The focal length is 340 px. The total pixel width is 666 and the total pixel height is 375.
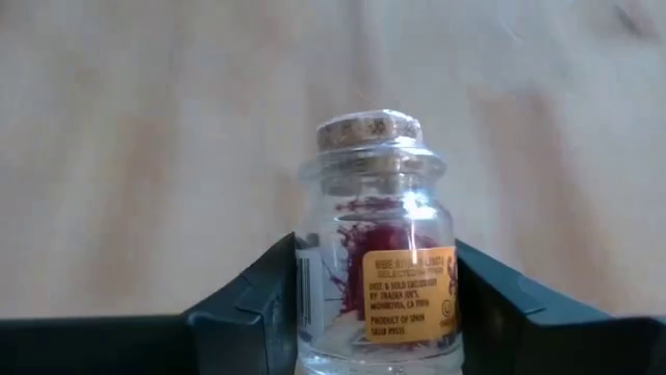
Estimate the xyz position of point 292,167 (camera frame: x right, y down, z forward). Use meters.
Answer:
(-0.020, -0.010, 0.149)

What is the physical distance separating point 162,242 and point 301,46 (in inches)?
4.61

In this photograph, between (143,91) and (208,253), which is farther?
(143,91)

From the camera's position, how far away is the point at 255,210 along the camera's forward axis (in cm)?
14.3

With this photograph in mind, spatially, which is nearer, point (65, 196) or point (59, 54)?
point (65, 196)

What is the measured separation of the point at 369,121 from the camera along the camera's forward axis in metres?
0.080

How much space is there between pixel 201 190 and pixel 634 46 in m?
0.207

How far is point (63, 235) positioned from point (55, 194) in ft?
0.078

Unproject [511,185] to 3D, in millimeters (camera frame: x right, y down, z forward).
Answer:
(69, -2, 135)

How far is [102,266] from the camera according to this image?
5.57 inches

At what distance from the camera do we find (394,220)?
71mm

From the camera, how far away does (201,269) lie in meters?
0.136

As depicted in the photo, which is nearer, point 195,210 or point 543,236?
point 543,236

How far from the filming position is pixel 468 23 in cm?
17.0

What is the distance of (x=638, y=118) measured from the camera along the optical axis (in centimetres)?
13.9

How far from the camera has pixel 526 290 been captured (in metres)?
0.068

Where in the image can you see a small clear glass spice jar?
(377, 281)

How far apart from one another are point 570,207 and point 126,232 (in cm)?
18.3
